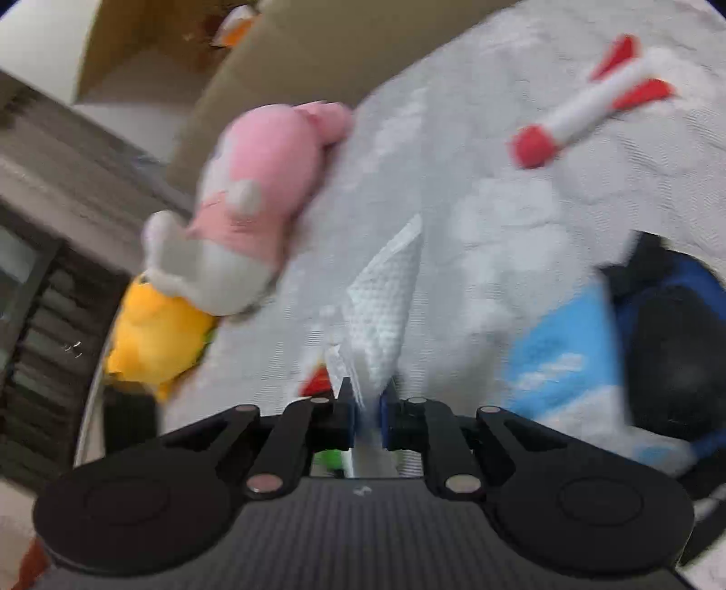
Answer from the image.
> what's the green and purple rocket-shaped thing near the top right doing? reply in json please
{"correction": "the rocket-shaped thing is red and white, not green and purple", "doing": "lying on its side"}
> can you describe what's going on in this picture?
a black gripper is in the foreground with a thin white tissue-like piece between its fingers. behind it, blurry on a pale patterned cover, are pink and yellow plush-looking things, a red and white rocket-shaped item, and some blue and black items on the right.
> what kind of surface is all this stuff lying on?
a pale grey and white patterned cloth cover
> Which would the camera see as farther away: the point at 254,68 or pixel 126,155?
Pixel 126,155.
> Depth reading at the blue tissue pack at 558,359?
13.4 cm.
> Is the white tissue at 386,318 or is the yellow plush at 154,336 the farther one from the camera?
The yellow plush.
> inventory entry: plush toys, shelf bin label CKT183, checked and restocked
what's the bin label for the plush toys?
CKT183
